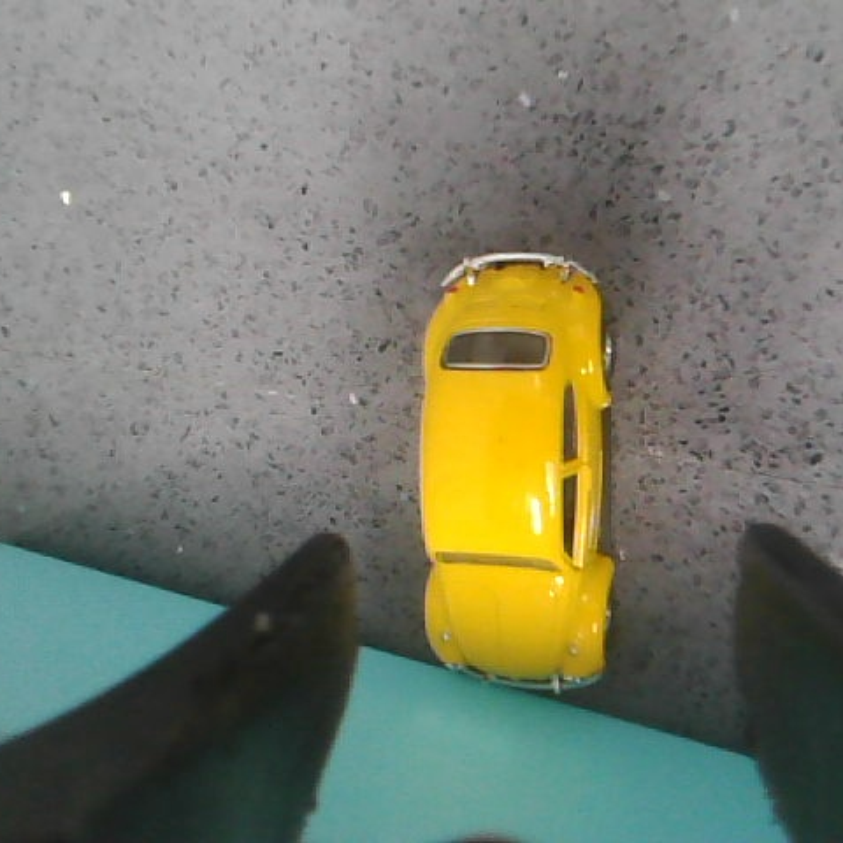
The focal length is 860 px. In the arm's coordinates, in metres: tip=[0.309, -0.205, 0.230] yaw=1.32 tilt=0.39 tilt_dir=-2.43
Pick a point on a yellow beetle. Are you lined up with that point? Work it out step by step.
Yellow beetle: pixel (518, 343)
Going straight down, the gripper lands at: (665, 459)
Offset right in the picture: about -0.032 m
Offset up in the picture: about 0.031 m
Picture right, in the arm's axes = (cos(yaw), sin(yaw)) = (cos(1.32), sin(1.32)) = (0.248, 0.969)
Picture up, in the arm's axes = (-sin(yaw), cos(yaw)) = (-0.969, 0.248)
Move = offset right * picture right + offset up * picture up = -0.032 * (0.248, 0.969) + 0.031 * (-0.969, 0.248) = (-0.038, -0.023) m
Goal = tip + move = (0.309, -0.205) + (-0.038, -0.023) = (0.271, -0.228) m
Distance to move = sqrt((-0.038)^2 + (-0.023)^2) = 0.044 m
Lined up (within 0.02 m)? 0.044 >= 0.02, so no
